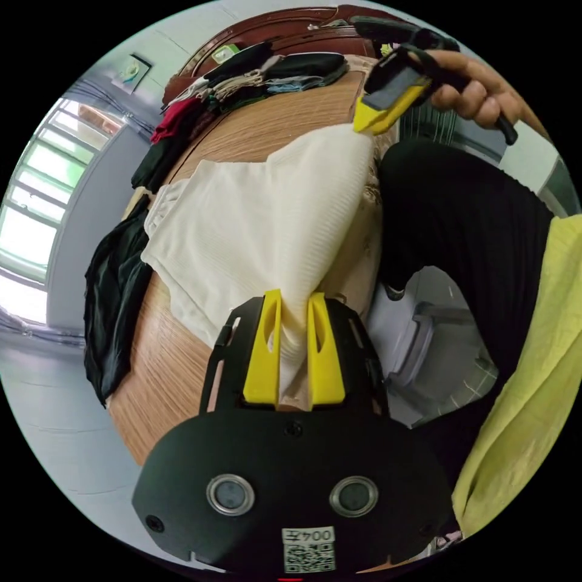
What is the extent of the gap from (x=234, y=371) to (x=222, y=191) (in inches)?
14.26

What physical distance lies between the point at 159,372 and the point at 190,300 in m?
0.271

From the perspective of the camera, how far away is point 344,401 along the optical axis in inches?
2.42

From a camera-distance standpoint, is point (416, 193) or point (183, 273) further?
point (183, 273)

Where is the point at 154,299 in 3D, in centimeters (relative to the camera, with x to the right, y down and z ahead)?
(-39.2, 0.6, 39.2)

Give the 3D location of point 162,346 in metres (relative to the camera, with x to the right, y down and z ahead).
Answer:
(-0.326, 0.123, 0.343)

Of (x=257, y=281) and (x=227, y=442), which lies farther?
(x=257, y=281)

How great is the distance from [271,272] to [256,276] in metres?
0.021

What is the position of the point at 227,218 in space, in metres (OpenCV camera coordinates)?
(-0.115, -0.140, 0.273)

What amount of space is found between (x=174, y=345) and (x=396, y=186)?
54.3 centimetres

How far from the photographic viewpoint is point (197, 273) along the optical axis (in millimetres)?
268

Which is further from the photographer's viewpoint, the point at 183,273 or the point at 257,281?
the point at 183,273

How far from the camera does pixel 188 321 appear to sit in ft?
0.853

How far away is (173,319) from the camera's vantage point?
0.337 m

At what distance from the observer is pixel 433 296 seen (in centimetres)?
63.0

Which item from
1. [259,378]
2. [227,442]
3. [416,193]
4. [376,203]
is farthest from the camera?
[376,203]

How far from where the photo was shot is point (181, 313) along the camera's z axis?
272 mm

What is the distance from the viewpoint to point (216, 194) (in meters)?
0.308

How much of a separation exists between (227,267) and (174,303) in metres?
0.148

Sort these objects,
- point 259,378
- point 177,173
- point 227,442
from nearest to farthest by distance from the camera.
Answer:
point 227,442, point 259,378, point 177,173

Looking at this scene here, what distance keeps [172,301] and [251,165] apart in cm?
30.9

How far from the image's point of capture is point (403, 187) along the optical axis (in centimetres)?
21.5

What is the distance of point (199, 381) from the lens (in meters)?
0.276
